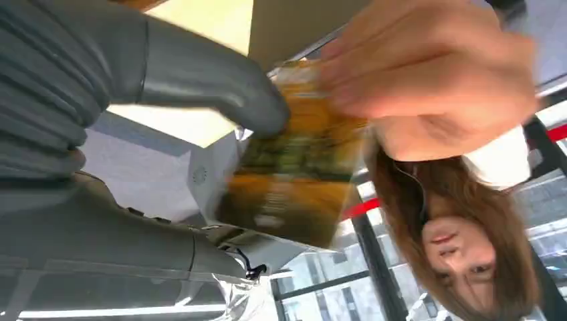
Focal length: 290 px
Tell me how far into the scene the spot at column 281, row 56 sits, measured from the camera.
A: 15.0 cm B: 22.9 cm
B

